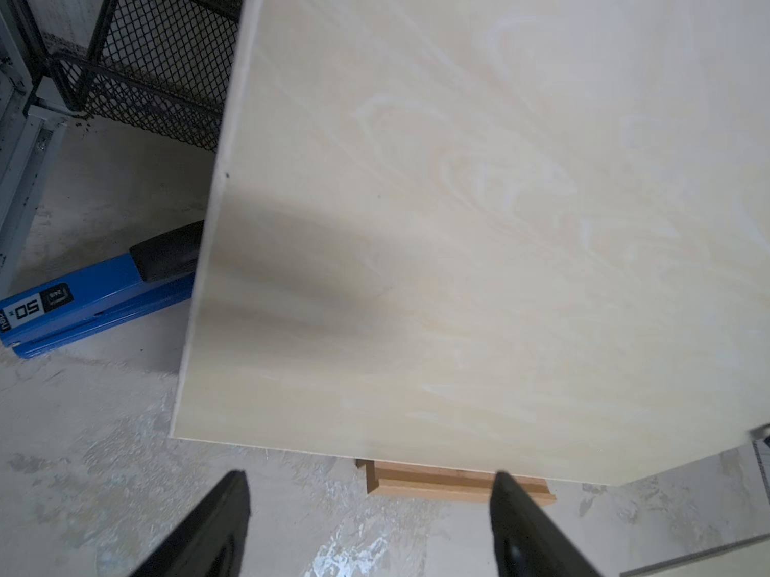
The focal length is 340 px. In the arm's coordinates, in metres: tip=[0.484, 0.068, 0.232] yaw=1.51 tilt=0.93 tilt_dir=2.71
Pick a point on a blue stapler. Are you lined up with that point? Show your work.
Blue stapler: at (85, 305)
Spot straight below the gripper: (255, 457)
Offset right in the picture ≈ -0.120 m
Offset up in the picture ≈ 0.086 m
Picture right, in the arm's axes = (cos(yaw), sin(yaw)) = (cos(1.51), sin(1.51)) = (0.061, 0.998)
Picture up, in the arm's axes = (-sin(yaw), cos(yaw)) = (-0.998, 0.061)
Move = offset right * picture right + offset up * picture up = -0.120 * (0.061, 0.998) + 0.086 * (-0.998, 0.061) = (-0.093, -0.115) m
Target = tip + move = (0.484, 0.068) + (-0.093, -0.115) = (0.391, -0.047) m
Length of the move = sqrt((-0.093)^2 + (-0.115)^2) = 0.148 m
Lined up (within 0.02 m)? 0.148 >= 0.02, so no
